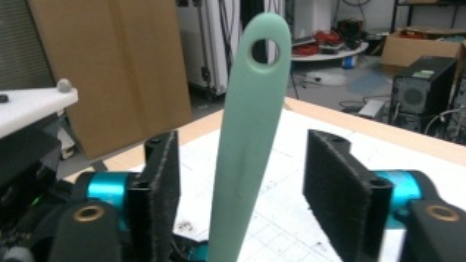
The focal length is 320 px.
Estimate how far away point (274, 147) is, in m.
0.526
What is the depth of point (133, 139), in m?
2.028
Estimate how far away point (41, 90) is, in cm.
13.4
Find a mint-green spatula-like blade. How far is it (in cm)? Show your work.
Location: (256, 89)
Edge pixels: (219, 147), (268, 157)
Size in pixels = sqrt((268 - 219)**2 + (157 - 147)**2) = 50 px
Actual size ~ 1.4 cm
Distance = focal length * actual size / size in pixels = 320 * 1.4 / 50 = 9.0 cm
